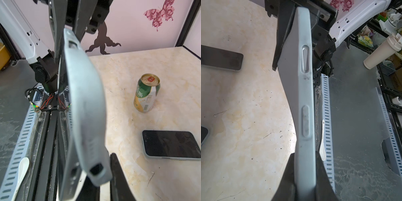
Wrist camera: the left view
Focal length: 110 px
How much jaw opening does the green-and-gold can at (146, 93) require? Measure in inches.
Looks like 2.4 in.

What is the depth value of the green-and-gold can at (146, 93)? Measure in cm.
Its depth is about 33.0 cm.

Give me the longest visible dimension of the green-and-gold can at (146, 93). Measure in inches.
My estimate is 4.8 in.

